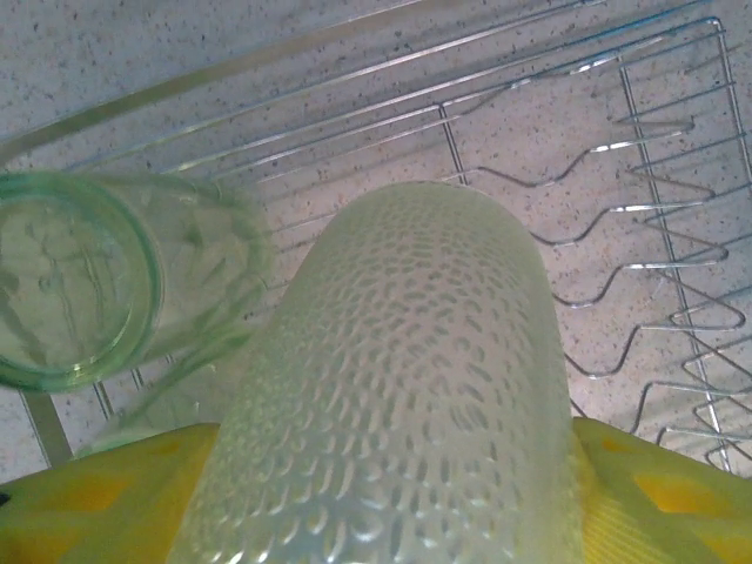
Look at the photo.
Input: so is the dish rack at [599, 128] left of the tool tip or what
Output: nope
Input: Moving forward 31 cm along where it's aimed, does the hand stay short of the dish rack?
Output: nope
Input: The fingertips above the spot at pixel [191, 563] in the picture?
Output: Yep.
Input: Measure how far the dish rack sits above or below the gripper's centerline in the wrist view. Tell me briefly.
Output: Jog 2.8 cm up.
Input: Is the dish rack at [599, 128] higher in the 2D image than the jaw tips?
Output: Yep.
